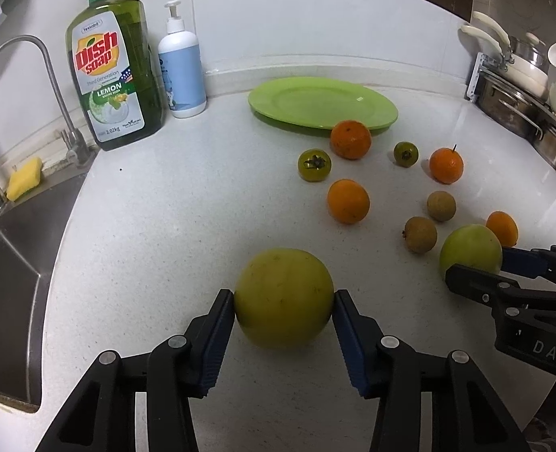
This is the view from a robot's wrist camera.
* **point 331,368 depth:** 0.119 meters
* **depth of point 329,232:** 0.183 meters
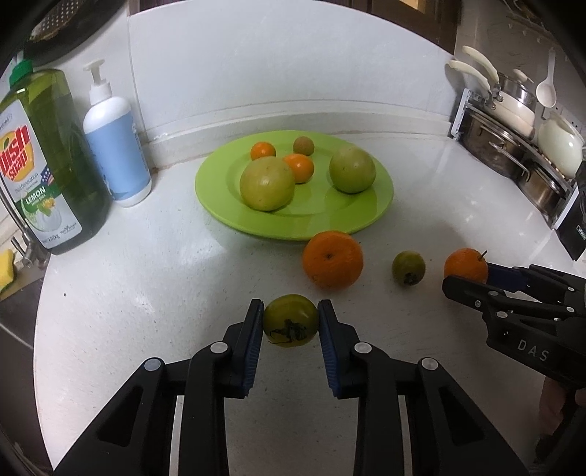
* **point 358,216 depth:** 0.193 meters
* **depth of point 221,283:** 0.165 meters
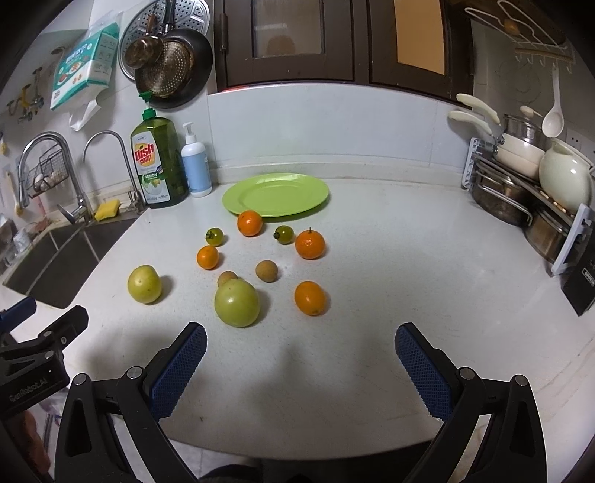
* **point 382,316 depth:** 0.238 meters
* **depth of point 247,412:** 0.160 meters
